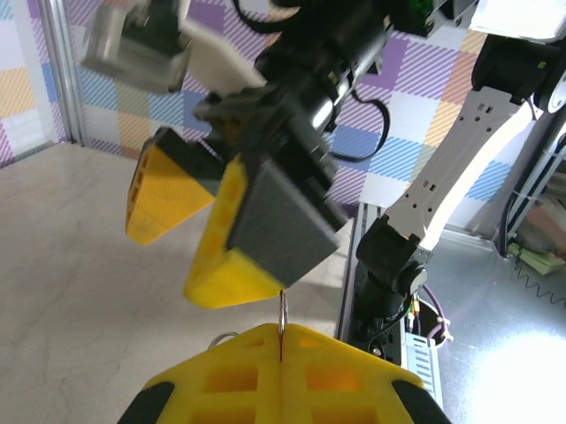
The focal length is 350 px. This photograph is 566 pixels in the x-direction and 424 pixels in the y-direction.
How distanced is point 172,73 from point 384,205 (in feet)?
2.288

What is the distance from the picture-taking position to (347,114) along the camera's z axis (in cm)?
70.8

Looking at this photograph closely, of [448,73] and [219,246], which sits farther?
[448,73]

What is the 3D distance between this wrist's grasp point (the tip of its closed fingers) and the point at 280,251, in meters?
0.051

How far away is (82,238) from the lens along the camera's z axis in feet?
1.845

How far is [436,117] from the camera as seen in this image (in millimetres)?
668

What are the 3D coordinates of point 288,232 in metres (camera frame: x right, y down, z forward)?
(0.004, 0.008, 0.139)

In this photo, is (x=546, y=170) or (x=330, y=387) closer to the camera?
(x=330, y=387)

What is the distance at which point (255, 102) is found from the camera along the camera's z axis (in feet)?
0.519

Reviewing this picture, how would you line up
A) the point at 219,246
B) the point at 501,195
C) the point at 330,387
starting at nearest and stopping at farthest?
the point at 330,387, the point at 219,246, the point at 501,195

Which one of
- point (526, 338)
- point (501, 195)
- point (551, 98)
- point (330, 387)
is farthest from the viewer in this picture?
point (501, 195)

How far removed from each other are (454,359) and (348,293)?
0.166 m

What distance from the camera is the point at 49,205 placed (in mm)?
621

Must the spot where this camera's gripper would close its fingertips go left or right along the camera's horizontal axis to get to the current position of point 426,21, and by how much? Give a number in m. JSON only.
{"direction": "right", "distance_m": 0.088}

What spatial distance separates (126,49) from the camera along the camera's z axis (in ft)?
0.467

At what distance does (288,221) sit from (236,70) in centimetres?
8.5

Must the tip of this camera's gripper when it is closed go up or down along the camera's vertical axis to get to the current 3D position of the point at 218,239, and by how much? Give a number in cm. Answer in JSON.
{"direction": "up", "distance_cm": 2.5}

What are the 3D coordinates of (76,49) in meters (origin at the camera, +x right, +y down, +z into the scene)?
(-0.460, -0.375, 0.784)

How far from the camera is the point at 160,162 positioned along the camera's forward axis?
224 mm

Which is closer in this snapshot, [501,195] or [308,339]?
[308,339]

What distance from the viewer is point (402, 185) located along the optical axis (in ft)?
2.474

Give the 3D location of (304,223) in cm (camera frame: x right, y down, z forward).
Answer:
(1.1, 0.4, 14.2)

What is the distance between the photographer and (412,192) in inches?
16.96

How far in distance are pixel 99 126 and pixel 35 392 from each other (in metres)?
0.693

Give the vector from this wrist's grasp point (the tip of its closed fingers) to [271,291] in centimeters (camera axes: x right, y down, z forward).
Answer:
(-0.3, -0.3, 5.1)

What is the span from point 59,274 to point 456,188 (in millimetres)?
541

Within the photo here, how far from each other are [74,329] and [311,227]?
410mm
